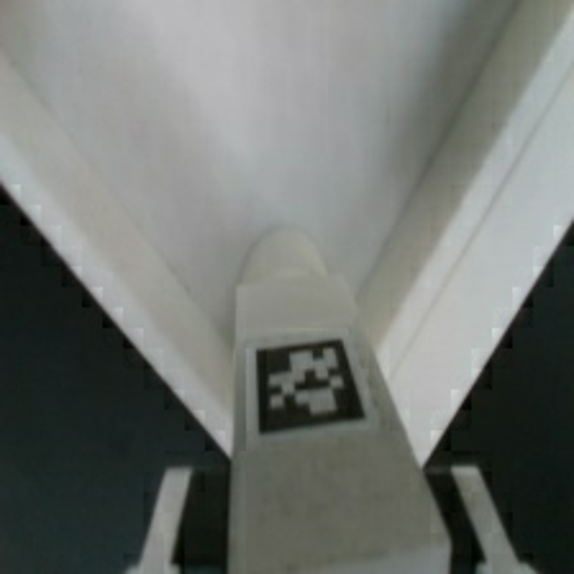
Estimate how far point (260, 147) lies from point (42, 131) in the physical scene. (Unit: millimetres)
64 mm
is point (42, 131) closer than 60 mm to the camera
(yes/no)
no
Is it more than 83 mm from the camera to point (521, 493)? (yes/no)
yes
Estimate, in the real 3D scene, the distance from point (70, 165) to point (534, 124). (Unit: millimetres)
134 mm
closer to camera: point (260, 147) or point (6, 134)?
point (6, 134)
Looking at this photo, what's the depth of point (70, 165)? (Unit: millimetres)
122 mm
Can you tell how far point (124, 124) is from the camera? (Unit: millimetres)
130 mm
